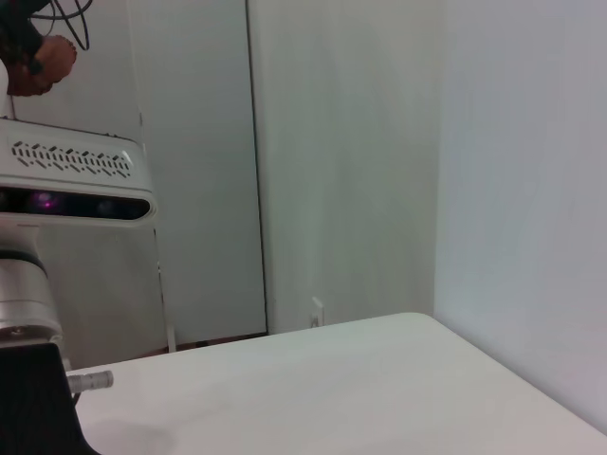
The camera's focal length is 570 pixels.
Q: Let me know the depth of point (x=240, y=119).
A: 82.4 in
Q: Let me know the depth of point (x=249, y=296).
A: 89.4 in
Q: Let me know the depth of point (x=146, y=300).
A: 84.6 in
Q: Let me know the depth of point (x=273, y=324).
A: 87.9 in
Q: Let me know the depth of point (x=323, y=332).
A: 28.4 in
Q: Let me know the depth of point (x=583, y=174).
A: 20.2 in
